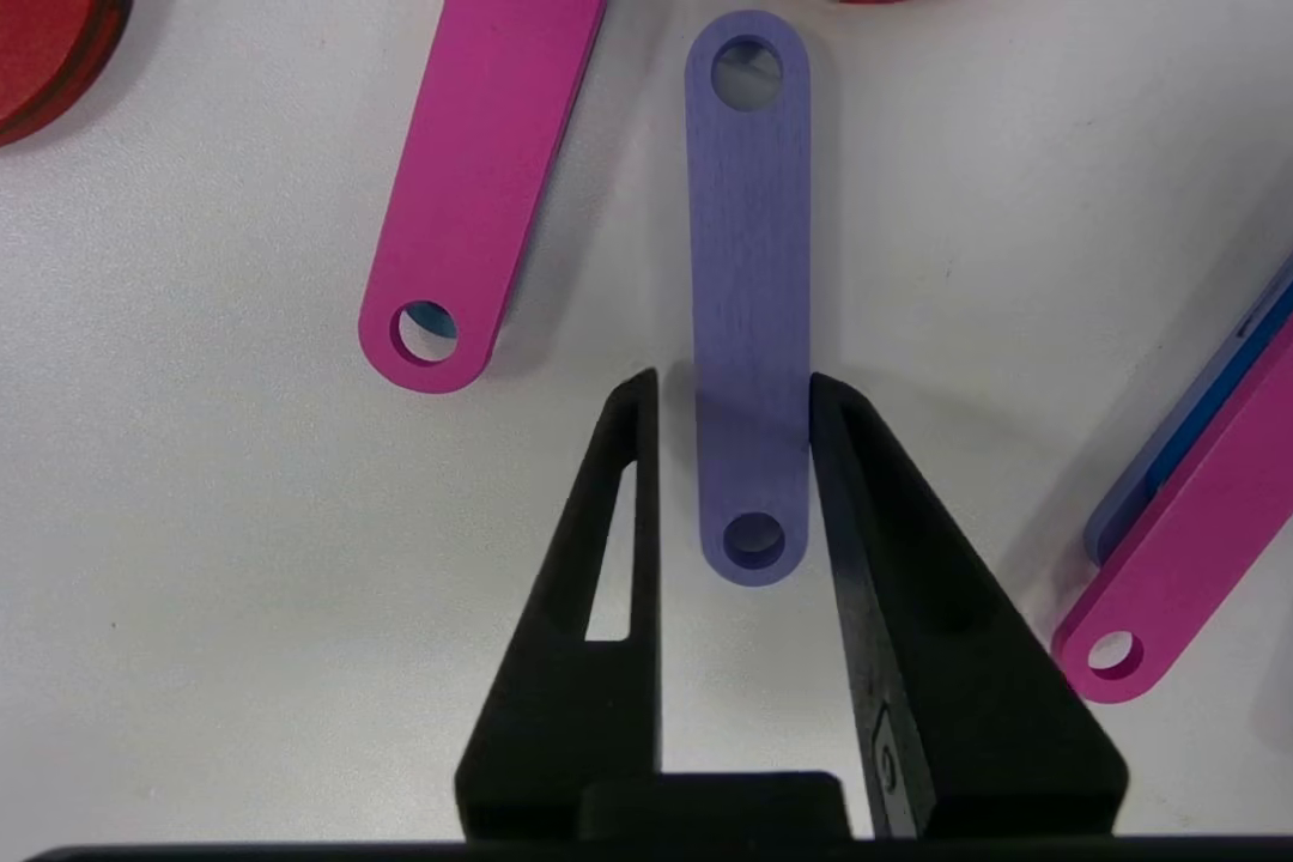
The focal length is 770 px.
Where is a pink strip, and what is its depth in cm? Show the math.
Pixel: (510, 43)
Edge pixels: (401, 160), (537, 204)
Span in the image = sqrt((537 - 401)**2 + (204 - 160)**2) = 143 px
Real span ~ 2.0 cm
Depth = focal length * real span / span in the image = 770 * 2.0 / 143 = 10.8 cm
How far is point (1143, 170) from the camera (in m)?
0.121
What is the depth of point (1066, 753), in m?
0.065
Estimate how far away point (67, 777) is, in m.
0.143
